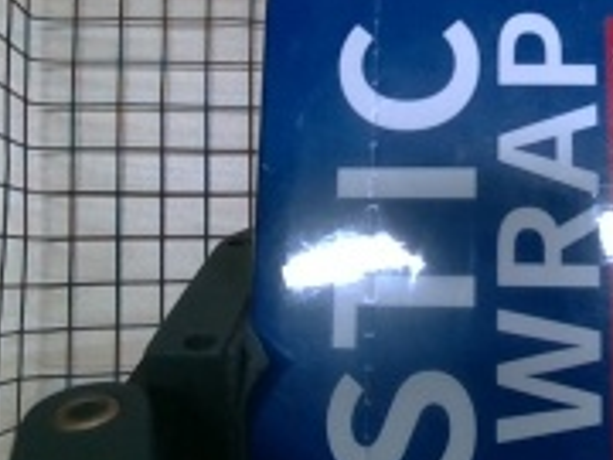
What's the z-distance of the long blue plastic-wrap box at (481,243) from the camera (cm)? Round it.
Approximately 7 cm.
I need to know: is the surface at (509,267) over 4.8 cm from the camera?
Yes
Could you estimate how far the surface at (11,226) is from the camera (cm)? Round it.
Depth: 23 cm.
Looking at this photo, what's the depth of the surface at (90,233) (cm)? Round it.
Estimated at 23 cm.
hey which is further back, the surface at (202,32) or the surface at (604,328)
Looks like the surface at (202,32).
